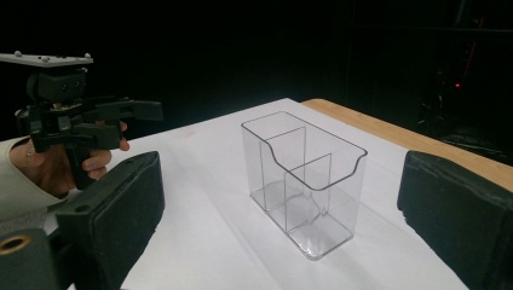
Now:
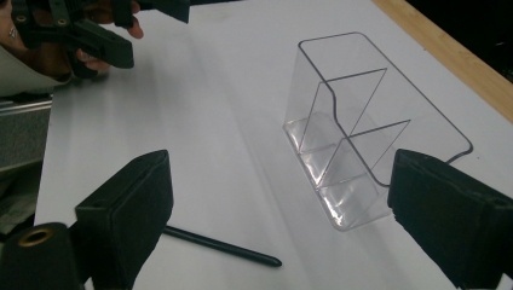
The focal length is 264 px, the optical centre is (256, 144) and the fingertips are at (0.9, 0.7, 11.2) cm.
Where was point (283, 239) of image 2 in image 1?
[265, 278]
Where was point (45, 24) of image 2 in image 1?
[53, 134]
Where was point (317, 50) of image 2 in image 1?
[256, 125]
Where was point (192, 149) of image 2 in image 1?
[176, 226]
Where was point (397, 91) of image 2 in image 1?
[316, 138]
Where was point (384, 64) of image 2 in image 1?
[302, 124]
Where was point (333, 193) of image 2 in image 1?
[301, 233]
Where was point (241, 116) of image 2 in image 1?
[214, 195]
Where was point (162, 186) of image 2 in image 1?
[152, 189]
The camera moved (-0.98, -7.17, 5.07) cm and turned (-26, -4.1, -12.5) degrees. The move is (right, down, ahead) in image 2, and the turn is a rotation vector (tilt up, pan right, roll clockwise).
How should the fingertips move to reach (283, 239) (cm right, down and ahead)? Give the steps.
In image 1: (265, 278)
Lens distortion: small
Corrected for the turn = (265, 278) rotated by (26, 4.1, 12.5) degrees = (268, 150)
Disparity in y = 150 - 239 = -89 px
Pixels from centre = 150 - 144 = 6 px
Depth = (focal length * move down - pixels from centre * move ahead) / disparity = (264 * (-7.17) - 6 * 5.07) / (-89) = (-1892.88 - 30.42) / (-89) = -1923.3 / (-89) = 21.6 cm
Right of the camera = (x - centre x) * depth / focal length = (283 - 256) * 21.6 / 264 = 2.2 cm
Down from the camera = (y - centre y) * depth / focal length = (239 - 144) * 21.6 / 264 = 7.8 cm
From the fingertips = (right, down, depth) - fingertips = (2.2, 7.8, 21.6) - (0.9, 0.7, 11.2) = (1.3, 7.1, 10.4) cm
Between the fingers? no
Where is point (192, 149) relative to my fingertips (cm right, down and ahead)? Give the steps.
In image 1: (176, 226)
Lens distortion: small
Corrected for the turn = (176, 226) rotated by (26, 4.1, 12.5) degrees = (196, 87)
Disparity in y = 87 - 149 = -62 px
Pixels from centre = 87 - 144 = -57 px
Depth = (focal length * move down - pixels from centre * move ahead) / disparity = (264 * (-7.17) - (-57) * 5.07) / (-62) = (-1892.88 - (-288.99)) / (-62) = -1603.89 / (-62) = 25.9 cm
Right of the camera = (x - centre x) * depth / focal length = (192 - 256) * 25.9 / 264 = -6.3 cm
Down from the camera = (y - centre y) * depth / focal length = (149 - 144) * 25.9 / 264 = 0.5 cm
From the fingertips = (right, down, depth) - fingertips = (-6.3, 0.5, 25.9) - (0.9, 0.7, 11.2) = (-7.2, -0.2, 14.7) cm
Between the fingers? no
